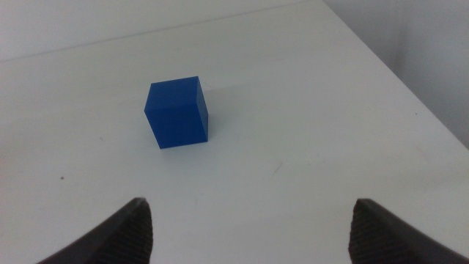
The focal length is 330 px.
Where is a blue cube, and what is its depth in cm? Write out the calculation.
Location: (176, 114)
Edges: (171, 80), (181, 145)
Apparent size = sqrt((181 - 171)**2 + (145 - 80)**2) = 66 px
Real size ~ 6.8 cm
Distance = focal length * real size / apparent size = 330 * 6.8 / 66 = 34.0 cm
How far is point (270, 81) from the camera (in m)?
0.42
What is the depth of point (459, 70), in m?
0.49
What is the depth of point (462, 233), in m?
0.23
